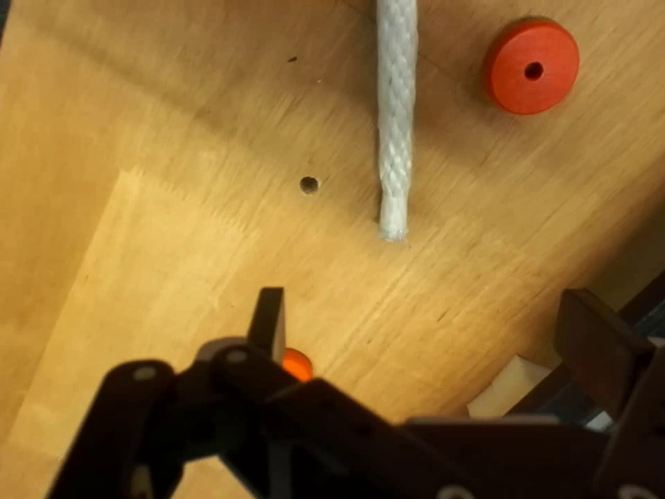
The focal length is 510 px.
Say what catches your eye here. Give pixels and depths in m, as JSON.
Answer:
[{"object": "red disc", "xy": [531, 66], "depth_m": 0.222}]

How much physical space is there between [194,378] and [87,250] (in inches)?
8.09

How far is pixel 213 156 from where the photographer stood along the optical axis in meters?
0.25

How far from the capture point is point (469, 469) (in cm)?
8.3

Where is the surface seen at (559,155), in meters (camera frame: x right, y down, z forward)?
(0.109, -0.045, 0.246)

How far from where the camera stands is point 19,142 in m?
0.25

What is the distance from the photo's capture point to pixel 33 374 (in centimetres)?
34.4

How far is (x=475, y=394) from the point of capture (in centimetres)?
33.5

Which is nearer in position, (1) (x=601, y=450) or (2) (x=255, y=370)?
(1) (x=601, y=450)

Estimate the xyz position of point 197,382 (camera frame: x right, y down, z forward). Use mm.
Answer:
(-30, 30, 113)

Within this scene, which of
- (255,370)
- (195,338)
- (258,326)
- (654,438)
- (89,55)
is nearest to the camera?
(654,438)

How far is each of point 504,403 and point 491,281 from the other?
8.0cm

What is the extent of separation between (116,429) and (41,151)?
21.3cm

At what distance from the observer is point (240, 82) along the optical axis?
9.17 inches

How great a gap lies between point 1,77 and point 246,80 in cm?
11.5

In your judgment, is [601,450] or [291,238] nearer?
[601,450]

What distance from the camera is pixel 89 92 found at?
23.8cm

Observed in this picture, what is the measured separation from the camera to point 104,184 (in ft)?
0.86
